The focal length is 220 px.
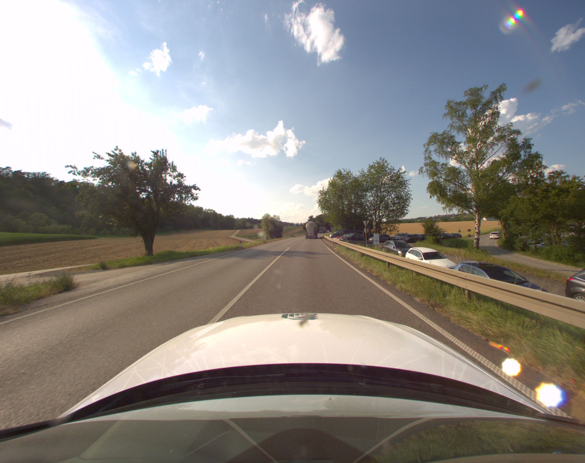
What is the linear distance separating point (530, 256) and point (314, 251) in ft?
90.8

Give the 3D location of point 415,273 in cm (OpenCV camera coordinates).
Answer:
(340, 121, 628)

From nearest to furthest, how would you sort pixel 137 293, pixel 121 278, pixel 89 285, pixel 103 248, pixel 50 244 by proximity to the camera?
pixel 137 293 < pixel 89 285 < pixel 121 278 < pixel 103 248 < pixel 50 244

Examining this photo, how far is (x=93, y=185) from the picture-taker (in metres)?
20.5

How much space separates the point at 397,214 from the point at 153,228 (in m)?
37.5

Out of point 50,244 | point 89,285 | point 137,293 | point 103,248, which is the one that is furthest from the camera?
point 50,244

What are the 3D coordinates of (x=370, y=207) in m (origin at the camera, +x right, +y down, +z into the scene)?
(13.71, -4.18, 40.90)

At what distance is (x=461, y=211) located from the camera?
21.2 metres

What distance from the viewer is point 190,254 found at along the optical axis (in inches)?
801

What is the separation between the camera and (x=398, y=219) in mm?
42214

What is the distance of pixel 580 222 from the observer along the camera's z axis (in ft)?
67.3

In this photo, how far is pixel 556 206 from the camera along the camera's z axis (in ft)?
68.9

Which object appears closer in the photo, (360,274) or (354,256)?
(360,274)

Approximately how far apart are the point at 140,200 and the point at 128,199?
3731mm

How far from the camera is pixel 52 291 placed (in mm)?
6559

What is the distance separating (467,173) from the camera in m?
18.6

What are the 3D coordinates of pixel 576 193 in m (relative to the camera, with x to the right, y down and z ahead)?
(25.68, -3.34, 20.07)

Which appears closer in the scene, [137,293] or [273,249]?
[137,293]

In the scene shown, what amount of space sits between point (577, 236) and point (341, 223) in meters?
28.3

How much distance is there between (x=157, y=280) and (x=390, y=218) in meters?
38.2

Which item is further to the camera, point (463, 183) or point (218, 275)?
point (463, 183)

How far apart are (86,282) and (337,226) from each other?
43.1 meters

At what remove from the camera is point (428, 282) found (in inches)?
211
